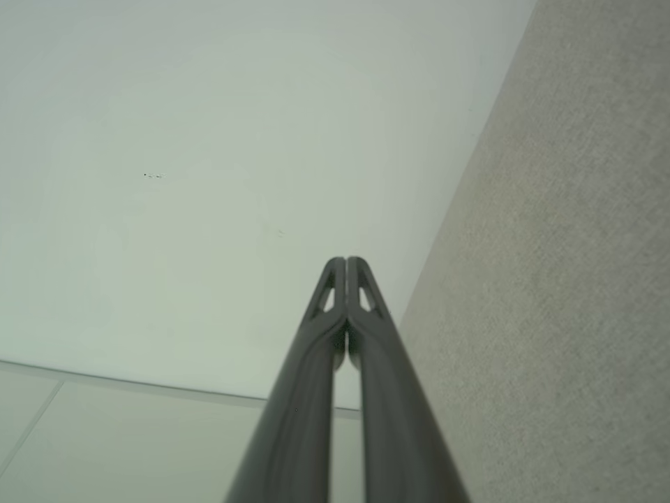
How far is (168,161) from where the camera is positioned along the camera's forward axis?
634 millimetres

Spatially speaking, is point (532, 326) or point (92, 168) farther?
point (92, 168)

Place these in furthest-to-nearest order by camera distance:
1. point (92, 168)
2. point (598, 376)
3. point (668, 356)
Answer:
point (92, 168)
point (598, 376)
point (668, 356)

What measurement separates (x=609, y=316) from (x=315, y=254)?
59.5 cm

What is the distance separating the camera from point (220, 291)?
0.818 meters

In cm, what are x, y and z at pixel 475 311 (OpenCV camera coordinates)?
(12.6, 5.3, 30.4)

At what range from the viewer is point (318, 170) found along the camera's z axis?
618 millimetres

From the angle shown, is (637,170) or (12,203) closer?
(637,170)

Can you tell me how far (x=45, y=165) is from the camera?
2.140 ft

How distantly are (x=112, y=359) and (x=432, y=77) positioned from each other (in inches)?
40.88

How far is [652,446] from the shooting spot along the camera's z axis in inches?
5.34

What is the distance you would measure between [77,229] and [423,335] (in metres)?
0.748

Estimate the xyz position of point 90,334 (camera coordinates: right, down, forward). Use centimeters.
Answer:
(-64.1, 21.9, 90.2)

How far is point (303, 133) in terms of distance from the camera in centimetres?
58.0

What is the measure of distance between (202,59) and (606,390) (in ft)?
2.029

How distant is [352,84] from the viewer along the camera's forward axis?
0.527 meters

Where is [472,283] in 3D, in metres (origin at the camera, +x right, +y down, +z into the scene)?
(0.129, 0.030, 0.318)

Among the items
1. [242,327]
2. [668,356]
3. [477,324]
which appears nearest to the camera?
[668,356]

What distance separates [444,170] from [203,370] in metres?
0.805

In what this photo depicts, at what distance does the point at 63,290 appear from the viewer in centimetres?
82.8

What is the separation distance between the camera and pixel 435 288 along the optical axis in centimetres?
42.6

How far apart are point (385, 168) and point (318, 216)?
0.161 metres

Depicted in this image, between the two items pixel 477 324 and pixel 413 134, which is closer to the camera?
pixel 477 324
